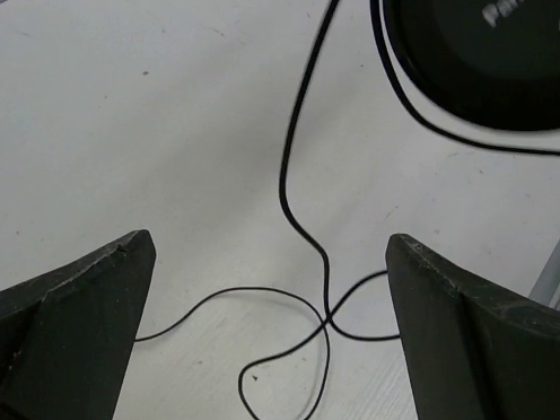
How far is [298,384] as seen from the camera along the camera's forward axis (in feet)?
1.25

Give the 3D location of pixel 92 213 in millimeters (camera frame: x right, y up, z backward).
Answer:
(-185, -4, -437)

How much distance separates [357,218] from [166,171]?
205 millimetres

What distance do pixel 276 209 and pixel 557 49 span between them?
1.220 feet

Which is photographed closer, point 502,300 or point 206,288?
point 502,300

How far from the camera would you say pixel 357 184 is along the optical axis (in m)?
0.48

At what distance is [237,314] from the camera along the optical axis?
40.5cm

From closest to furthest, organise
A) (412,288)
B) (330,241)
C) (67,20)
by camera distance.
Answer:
1. (412,288)
2. (330,241)
3. (67,20)

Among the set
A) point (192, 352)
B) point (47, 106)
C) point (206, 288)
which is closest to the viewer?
point (192, 352)

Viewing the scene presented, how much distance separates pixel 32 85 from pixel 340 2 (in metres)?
0.41

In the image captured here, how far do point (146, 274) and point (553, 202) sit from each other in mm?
488

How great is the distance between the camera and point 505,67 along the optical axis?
9.7cm

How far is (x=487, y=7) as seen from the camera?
0.304 feet

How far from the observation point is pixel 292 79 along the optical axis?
0.54 m

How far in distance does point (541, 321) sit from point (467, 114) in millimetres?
53

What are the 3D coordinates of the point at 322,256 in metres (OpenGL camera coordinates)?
(0.042, -0.046, -0.436)

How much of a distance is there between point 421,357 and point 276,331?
0.978ft

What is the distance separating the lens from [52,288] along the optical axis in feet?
0.32

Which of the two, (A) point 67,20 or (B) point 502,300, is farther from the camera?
(A) point 67,20

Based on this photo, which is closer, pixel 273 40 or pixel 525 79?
pixel 525 79

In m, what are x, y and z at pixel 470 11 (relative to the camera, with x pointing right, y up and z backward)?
(0.042, 0.044, -0.095)

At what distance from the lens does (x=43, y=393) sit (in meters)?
0.09

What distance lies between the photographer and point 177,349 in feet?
1.27
